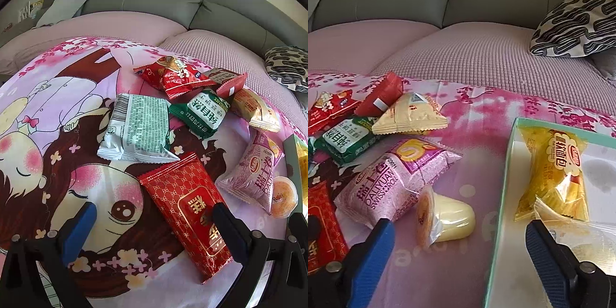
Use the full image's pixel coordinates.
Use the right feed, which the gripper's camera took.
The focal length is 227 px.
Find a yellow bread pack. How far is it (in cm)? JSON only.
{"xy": [557, 166], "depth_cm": 15.5}
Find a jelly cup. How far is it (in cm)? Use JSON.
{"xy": [442, 217], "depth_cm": 14.7}
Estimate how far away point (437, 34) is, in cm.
60.1
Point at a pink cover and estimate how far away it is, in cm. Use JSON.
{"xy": [461, 48], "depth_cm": 45.4}
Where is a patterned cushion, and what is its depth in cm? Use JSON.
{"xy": [612, 16], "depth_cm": 30.3}
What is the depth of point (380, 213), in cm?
15.0
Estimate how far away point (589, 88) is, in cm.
35.4
